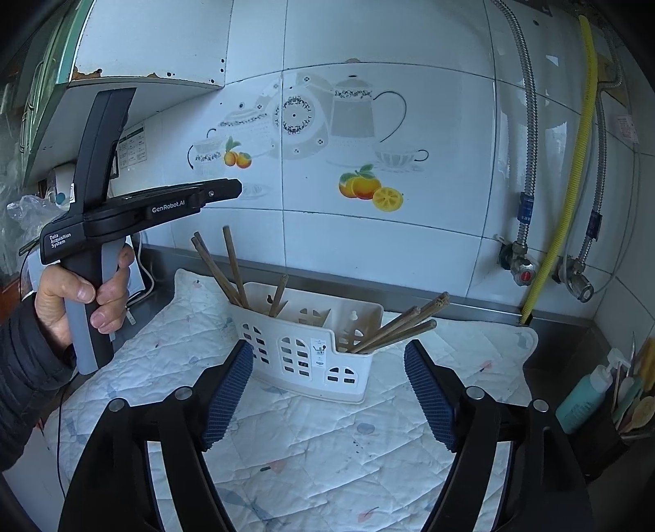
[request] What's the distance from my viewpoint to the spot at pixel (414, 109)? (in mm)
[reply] That's 281 millimeters.
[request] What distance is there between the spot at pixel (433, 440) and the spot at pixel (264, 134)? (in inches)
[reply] 21.0 inches
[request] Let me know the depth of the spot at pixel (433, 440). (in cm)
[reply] 26.7 centimeters, roughly.
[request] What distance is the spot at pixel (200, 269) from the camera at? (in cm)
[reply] About 53.2 centimeters from the camera.
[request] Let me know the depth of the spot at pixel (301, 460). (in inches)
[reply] 9.9 inches.
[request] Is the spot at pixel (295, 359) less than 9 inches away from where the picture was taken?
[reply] Nope.
